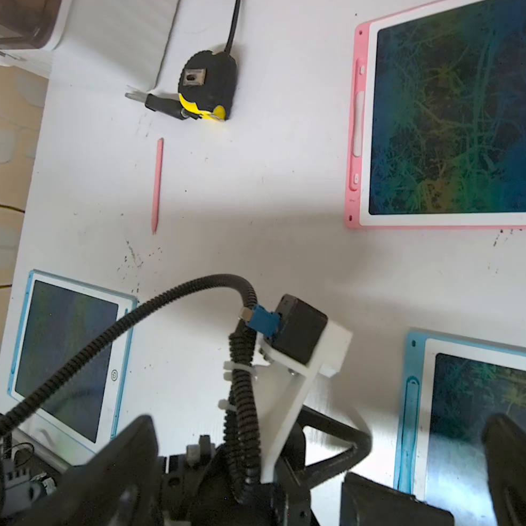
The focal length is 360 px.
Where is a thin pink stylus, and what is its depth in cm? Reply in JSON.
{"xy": [156, 196], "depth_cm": 46.1}
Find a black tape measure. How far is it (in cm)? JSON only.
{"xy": [206, 90], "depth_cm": 40.0}
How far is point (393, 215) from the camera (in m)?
0.310
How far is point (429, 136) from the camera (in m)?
0.302
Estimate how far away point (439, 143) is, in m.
0.297
